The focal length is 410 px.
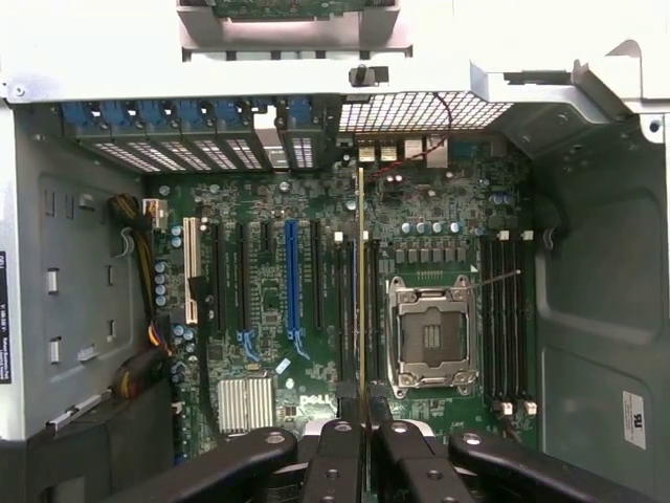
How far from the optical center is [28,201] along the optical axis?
0.21m

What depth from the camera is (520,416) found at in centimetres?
35.7

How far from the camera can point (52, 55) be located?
1.169 feet

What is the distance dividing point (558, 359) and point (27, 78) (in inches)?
15.47

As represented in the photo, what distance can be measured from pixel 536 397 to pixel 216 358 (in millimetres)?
278

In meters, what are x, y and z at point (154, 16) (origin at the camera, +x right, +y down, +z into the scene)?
(-0.159, -0.213, 0.360)

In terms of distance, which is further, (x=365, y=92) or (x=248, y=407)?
(x=248, y=407)

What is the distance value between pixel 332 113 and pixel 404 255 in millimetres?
137

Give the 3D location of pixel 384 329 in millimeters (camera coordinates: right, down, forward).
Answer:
(43, 62, 352)

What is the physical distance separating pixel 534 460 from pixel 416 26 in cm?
37.8

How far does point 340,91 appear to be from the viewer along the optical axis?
0.663 feet

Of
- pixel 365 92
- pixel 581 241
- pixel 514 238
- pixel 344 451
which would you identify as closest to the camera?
pixel 344 451

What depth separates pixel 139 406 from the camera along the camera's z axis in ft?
0.90

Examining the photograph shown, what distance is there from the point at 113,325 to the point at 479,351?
11.51 inches

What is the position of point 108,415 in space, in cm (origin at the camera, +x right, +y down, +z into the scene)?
(-13.4, 9.4, 24.2)

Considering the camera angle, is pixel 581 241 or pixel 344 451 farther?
pixel 581 241

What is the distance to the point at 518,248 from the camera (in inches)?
13.96

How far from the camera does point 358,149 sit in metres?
0.34

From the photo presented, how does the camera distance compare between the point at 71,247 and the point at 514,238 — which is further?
the point at 514,238

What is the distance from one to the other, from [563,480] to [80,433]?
23.5 centimetres

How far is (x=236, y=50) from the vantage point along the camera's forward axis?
1.206ft

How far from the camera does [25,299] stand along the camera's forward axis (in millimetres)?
204

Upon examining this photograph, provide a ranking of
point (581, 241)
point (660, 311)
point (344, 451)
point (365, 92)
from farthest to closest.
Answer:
point (581, 241), point (660, 311), point (365, 92), point (344, 451)
